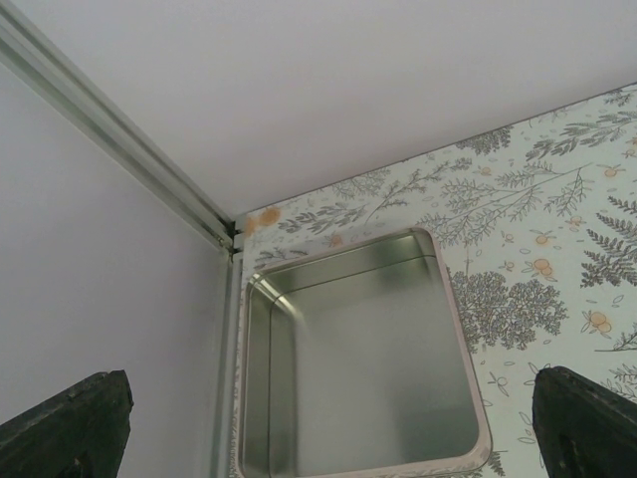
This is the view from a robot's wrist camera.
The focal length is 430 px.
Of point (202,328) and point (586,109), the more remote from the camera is point (202,328).
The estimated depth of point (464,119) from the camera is 456 mm.
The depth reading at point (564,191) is 386 mm.
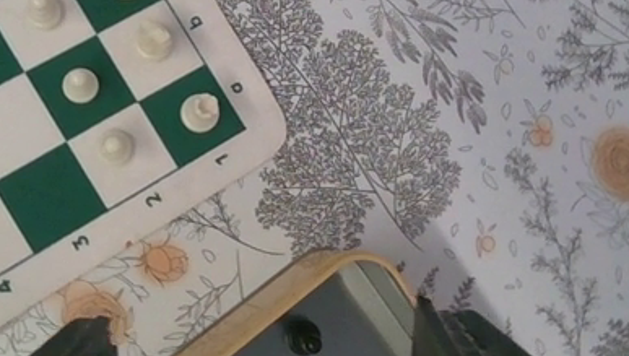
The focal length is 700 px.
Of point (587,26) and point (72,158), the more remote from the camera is point (587,26).
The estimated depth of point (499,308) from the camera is 365 mm.
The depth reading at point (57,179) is 308 mm.
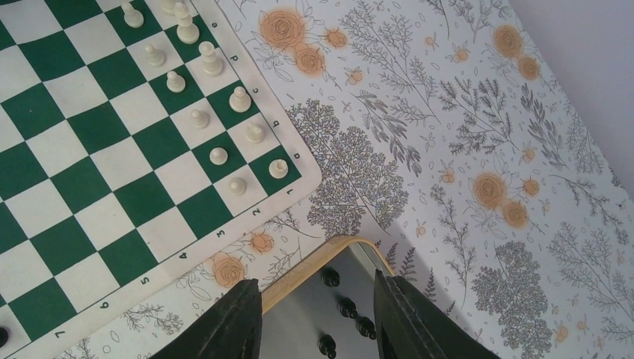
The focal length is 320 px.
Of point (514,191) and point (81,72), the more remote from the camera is point (514,191).
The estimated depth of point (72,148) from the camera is 275 mm.
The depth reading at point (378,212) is 324 mm.
